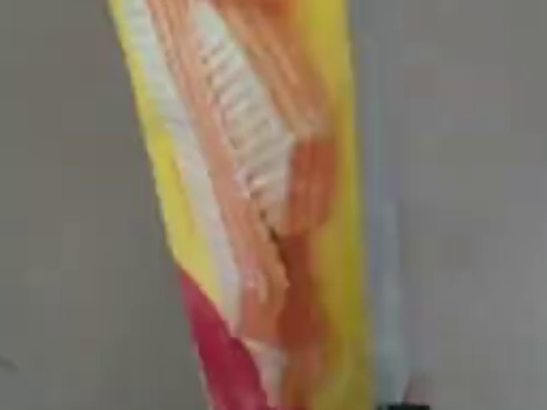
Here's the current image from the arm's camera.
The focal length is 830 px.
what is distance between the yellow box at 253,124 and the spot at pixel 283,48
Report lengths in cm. 1
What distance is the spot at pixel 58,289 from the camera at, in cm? 48
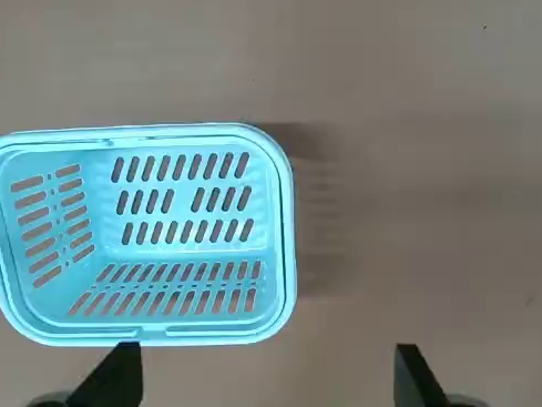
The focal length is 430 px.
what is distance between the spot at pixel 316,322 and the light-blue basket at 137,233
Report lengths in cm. 30
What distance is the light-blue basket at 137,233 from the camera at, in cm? 64
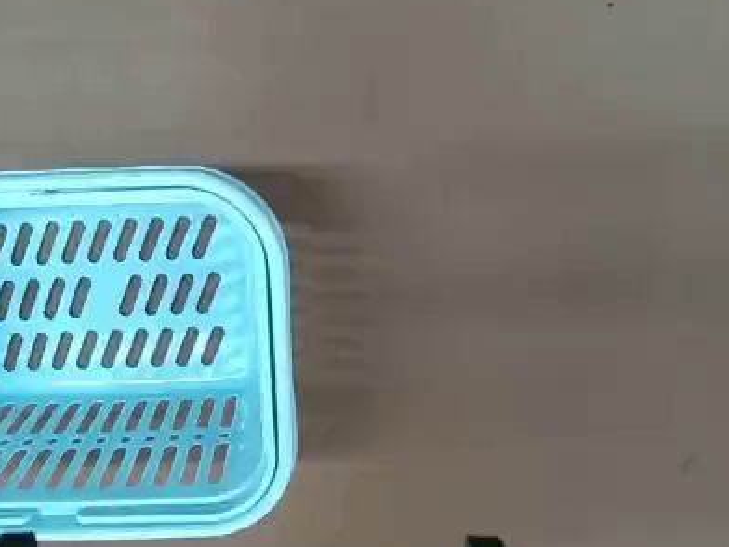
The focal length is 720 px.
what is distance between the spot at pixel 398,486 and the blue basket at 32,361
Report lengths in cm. 34
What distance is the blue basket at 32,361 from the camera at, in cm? 60
